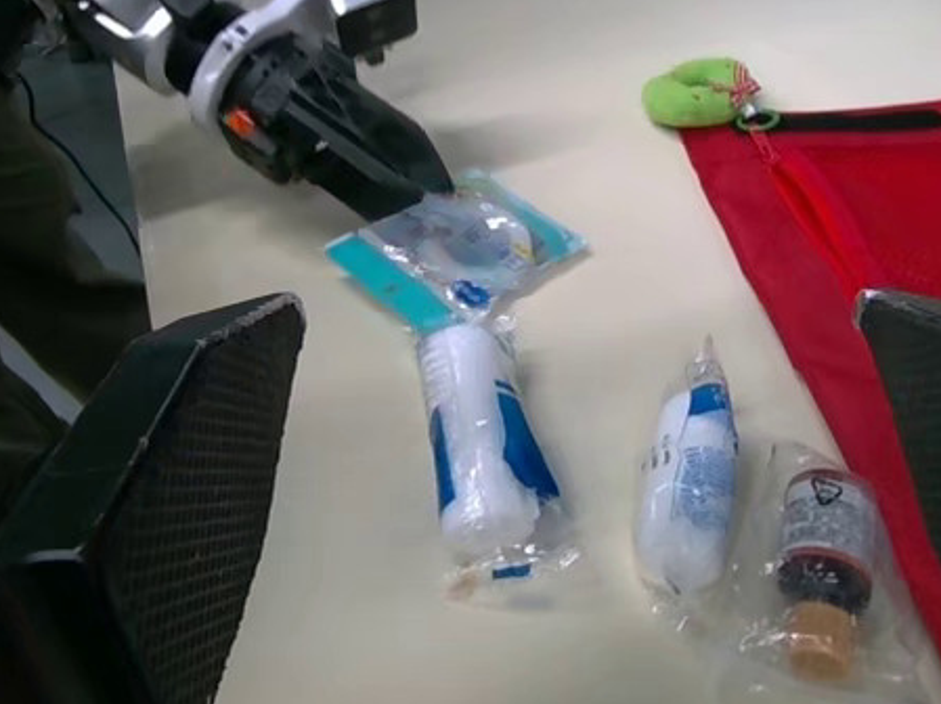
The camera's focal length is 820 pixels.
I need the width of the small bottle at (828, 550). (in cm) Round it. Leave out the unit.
3
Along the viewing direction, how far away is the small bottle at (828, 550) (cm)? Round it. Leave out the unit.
25
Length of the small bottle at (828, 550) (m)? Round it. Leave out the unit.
0.07
